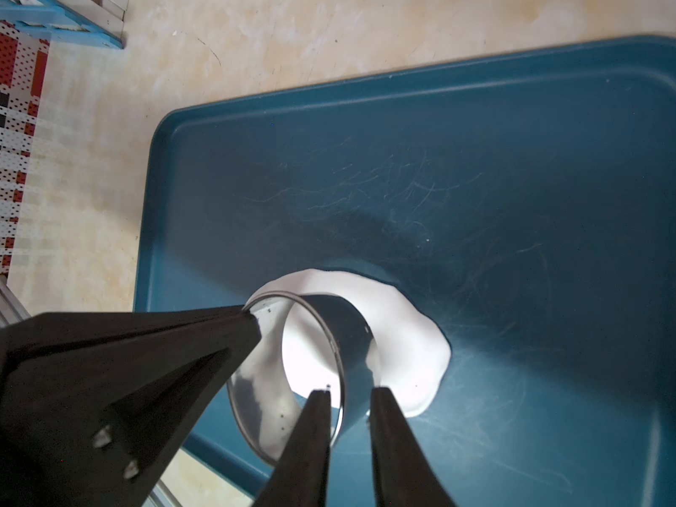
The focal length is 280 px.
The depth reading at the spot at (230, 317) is 5 in.
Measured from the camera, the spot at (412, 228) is 7 in away.
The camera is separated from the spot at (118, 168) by 13 in.
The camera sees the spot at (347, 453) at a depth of 7 in.
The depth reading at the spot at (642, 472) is 5 in.
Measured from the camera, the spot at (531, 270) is 5 in away.
